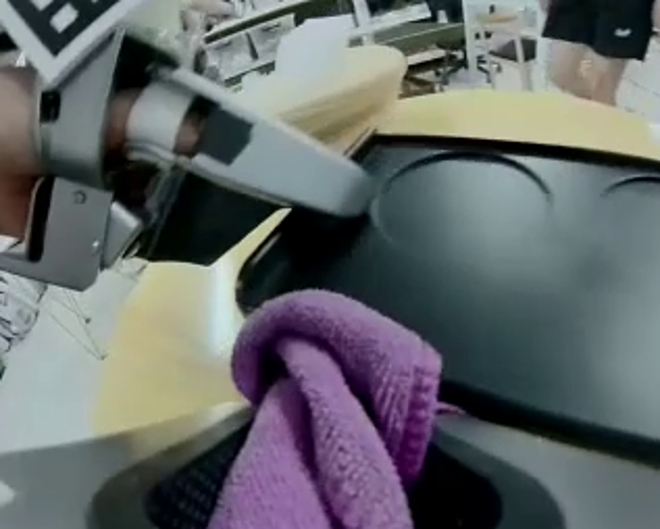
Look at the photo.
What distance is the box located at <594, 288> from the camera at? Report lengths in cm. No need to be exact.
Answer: 9 centimetres
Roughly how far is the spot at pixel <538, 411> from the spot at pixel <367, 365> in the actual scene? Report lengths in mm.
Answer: 55 millimetres
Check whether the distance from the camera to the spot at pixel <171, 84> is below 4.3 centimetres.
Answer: No
